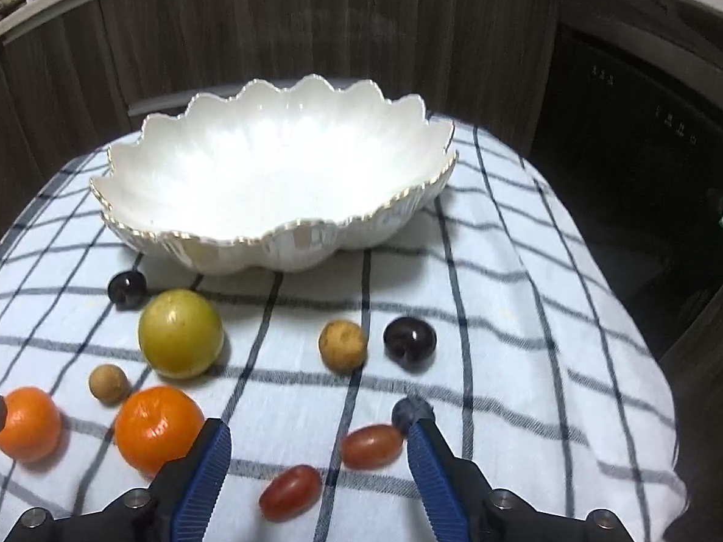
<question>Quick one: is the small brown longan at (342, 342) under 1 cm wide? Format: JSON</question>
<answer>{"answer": false}</answer>
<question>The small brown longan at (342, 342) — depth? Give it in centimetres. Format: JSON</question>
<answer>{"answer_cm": 19.0}</answer>
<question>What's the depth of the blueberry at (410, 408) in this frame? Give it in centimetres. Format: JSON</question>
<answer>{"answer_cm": 17.1}</answer>
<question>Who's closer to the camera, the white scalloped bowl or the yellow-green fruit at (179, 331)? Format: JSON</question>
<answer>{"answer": "yellow-green fruit"}</answer>
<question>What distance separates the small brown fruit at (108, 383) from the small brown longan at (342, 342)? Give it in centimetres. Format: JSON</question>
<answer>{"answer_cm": 13.0}</answer>
